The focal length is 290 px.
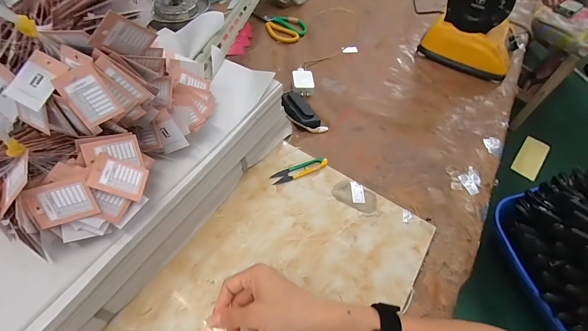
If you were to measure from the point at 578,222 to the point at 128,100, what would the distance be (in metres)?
1.18

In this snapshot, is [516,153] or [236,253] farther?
[516,153]

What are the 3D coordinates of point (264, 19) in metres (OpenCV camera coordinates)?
(-0.080, -0.403, 0.797)

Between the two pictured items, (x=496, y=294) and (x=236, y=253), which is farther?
(x=496, y=294)

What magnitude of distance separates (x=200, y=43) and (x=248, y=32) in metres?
0.31

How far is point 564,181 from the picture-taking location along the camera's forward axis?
3.364 ft

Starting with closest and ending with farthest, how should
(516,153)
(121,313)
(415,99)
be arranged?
(121,313)
(415,99)
(516,153)

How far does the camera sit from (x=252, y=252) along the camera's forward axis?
42.1cm

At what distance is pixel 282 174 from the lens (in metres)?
0.50

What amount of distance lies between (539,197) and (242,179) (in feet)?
3.64

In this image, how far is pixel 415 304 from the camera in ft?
1.31

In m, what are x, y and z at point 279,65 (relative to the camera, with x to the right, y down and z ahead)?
(-0.036, -0.246, 0.709)

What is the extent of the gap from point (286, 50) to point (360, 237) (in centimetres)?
51.8

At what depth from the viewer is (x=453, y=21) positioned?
26.63 inches

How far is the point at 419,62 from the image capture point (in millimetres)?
740

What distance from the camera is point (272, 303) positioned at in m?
0.28

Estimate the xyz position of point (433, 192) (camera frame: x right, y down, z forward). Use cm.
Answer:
(24.4, 4.6, 50.4)

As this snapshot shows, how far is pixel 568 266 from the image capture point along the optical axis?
0.84 meters

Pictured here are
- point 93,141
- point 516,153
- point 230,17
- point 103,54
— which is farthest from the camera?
point 516,153

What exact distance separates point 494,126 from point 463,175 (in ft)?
0.60

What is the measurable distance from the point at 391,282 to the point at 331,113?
0.34m

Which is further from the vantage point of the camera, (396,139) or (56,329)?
(396,139)

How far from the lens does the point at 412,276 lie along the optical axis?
1.367ft
